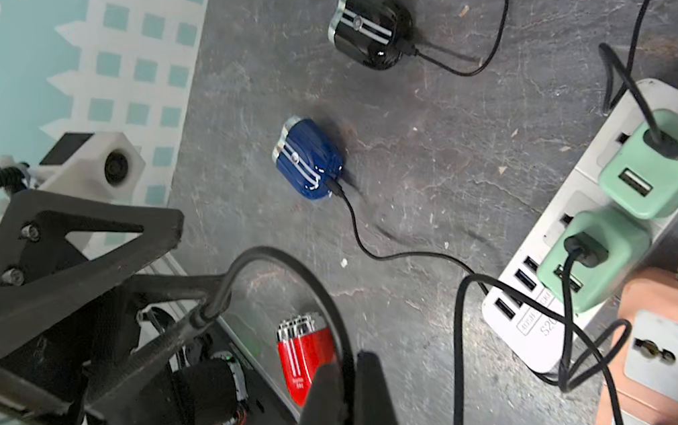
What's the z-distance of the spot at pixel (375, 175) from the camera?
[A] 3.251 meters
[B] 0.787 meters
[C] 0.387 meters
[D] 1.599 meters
[C]
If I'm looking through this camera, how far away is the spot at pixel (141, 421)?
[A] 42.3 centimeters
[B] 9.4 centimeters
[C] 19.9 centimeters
[A]
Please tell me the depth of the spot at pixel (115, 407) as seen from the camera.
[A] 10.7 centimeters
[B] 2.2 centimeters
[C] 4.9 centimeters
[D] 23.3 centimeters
[D]
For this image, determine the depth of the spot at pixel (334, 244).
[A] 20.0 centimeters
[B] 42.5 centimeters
[B]
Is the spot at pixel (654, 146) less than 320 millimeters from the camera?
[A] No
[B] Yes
[B]
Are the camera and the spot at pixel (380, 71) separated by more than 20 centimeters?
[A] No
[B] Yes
[B]
